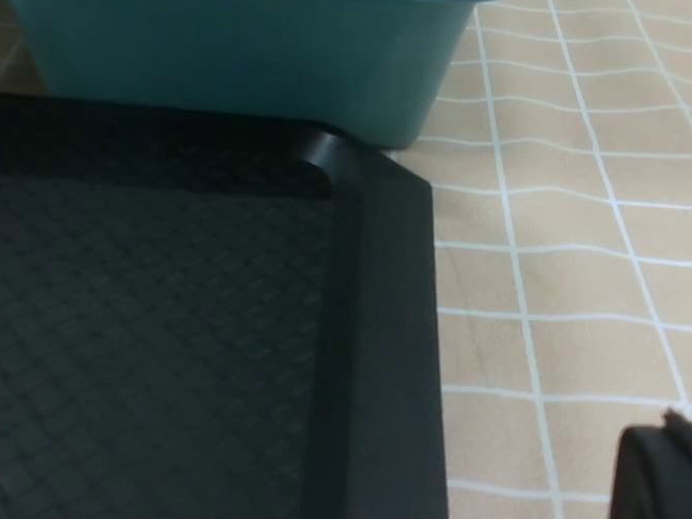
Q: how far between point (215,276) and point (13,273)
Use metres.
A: 0.071 m
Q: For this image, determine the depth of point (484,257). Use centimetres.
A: 36.4 cm
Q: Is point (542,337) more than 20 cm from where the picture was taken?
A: yes
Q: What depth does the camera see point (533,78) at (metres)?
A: 0.493 m
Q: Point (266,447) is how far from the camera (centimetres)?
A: 28.2 cm
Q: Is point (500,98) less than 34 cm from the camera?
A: no
